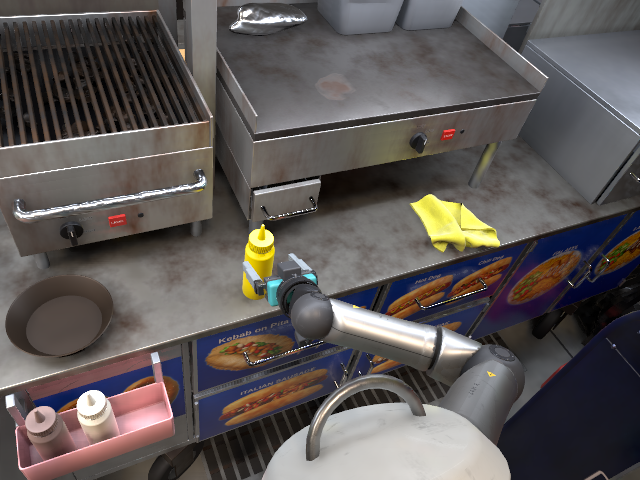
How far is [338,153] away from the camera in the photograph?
3.635 ft

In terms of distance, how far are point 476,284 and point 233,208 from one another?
72.5cm

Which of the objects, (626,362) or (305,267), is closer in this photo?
(305,267)

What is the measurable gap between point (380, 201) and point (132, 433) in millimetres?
801

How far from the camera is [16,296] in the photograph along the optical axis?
102.6 cm

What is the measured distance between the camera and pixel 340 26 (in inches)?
49.78

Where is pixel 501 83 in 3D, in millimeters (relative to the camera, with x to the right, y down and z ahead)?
(436, -376, 1251)

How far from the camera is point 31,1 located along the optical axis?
3.570ft

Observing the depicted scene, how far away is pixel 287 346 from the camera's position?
4.182 ft

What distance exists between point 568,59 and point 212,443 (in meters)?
1.680

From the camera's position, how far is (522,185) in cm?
152.6

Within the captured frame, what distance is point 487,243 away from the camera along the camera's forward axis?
4.287 feet

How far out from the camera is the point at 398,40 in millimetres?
1316

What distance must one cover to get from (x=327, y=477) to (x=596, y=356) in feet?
3.450

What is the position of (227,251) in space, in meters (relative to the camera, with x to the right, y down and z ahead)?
(-0.211, 0.026, 1.186)

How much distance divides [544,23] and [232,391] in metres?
1.394

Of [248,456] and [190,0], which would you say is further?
[248,456]

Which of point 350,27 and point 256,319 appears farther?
point 350,27

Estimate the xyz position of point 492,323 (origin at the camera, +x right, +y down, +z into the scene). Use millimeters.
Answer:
(601, 291, 1816)

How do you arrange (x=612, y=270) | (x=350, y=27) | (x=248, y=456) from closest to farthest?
1. (x=350, y=27)
2. (x=248, y=456)
3. (x=612, y=270)

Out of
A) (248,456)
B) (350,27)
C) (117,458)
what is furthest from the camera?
(248,456)

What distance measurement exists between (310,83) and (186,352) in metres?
0.639

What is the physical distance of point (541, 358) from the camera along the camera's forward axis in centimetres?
226.4
